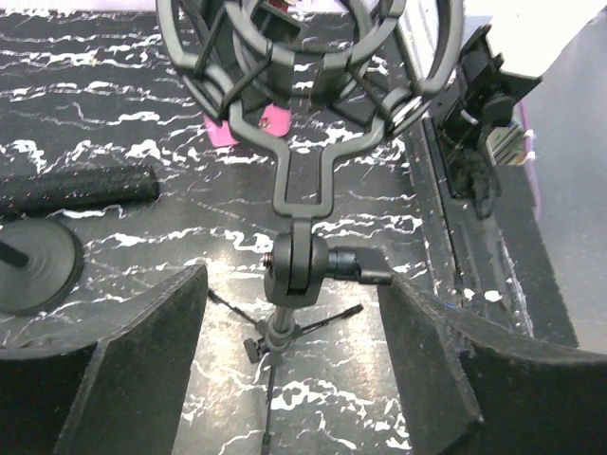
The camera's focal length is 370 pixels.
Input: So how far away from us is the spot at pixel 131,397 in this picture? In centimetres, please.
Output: Roughly 8.3 cm from the viewpoint.
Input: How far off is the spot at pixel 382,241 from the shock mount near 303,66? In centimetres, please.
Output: I get 29.2 cm.
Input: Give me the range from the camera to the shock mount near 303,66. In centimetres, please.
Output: The depth is 55.4 cm.
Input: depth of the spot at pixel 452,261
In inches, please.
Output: It's roughly 18.0 in from the lens.
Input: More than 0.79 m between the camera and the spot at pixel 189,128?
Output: no
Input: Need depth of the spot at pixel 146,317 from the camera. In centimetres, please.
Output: It's roughly 9.1 cm from the lens.
